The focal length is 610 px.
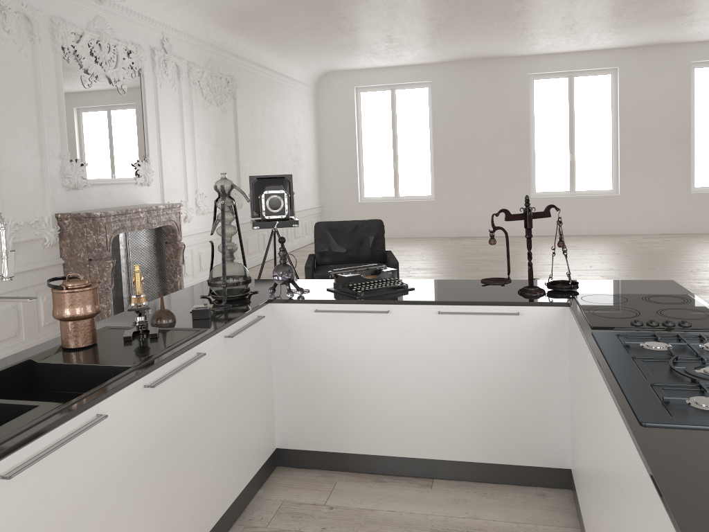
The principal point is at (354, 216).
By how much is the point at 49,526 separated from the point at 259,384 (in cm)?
142

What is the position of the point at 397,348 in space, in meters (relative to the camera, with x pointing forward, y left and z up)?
(2.99, -0.21, -0.64)

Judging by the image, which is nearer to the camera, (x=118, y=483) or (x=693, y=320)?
(x=118, y=483)

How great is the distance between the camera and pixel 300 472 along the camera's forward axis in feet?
10.3

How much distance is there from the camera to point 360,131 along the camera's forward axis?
46.1 feet

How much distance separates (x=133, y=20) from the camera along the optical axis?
704cm

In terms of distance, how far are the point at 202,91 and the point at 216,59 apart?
0.76 metres

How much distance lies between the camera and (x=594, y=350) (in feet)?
6.76

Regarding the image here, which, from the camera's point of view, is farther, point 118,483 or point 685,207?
point 685,207

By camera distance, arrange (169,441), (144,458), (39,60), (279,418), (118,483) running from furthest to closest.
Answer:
(39,60)
(279,418)
(169,441)
(144,458)
(118,483)

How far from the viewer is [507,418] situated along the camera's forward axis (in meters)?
2.89

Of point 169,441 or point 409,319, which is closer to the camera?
point 169,441

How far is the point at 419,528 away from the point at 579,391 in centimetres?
89

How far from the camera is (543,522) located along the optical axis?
2601mm

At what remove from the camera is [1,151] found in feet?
17.0

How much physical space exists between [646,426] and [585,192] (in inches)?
486

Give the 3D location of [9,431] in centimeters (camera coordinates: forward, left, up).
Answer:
(160, 90, -56)

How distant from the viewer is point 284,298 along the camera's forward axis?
314 centimetres

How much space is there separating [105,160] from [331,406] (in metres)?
4.55

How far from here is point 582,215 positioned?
12942 mm

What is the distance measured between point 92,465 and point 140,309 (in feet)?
2.47

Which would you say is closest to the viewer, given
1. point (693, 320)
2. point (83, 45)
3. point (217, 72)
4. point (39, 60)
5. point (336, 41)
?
point (693, 320)

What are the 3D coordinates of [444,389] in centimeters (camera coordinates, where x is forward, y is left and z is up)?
(295, -43, -83)
